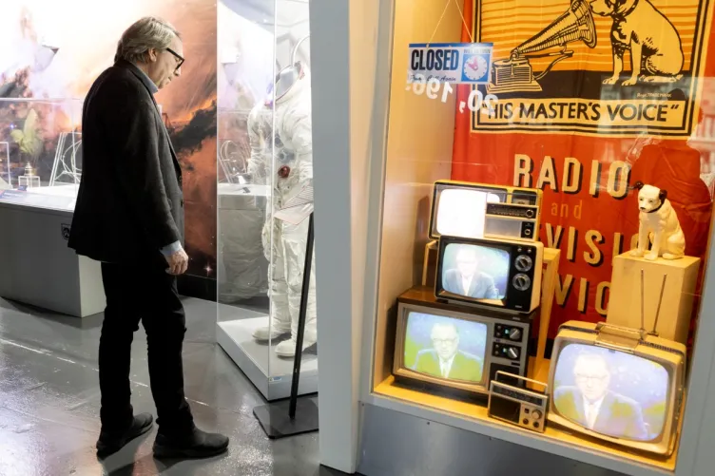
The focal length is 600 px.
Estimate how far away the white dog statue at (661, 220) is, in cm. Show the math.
Edges: (655, 186), (655, 259)
Real size ≈ 26.8 cm
Size in the image = 259 - 186 = 73 px
Depth = focal length · real size / size in the image = 600 · 26.8 / 73 = 220.3 cm
